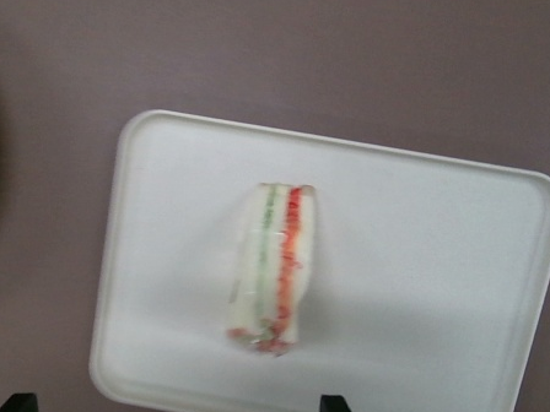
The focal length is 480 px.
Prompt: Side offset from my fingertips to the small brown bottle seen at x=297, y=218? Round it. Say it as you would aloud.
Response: Not in frame

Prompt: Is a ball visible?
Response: No

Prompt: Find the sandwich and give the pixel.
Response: x=273, y=269

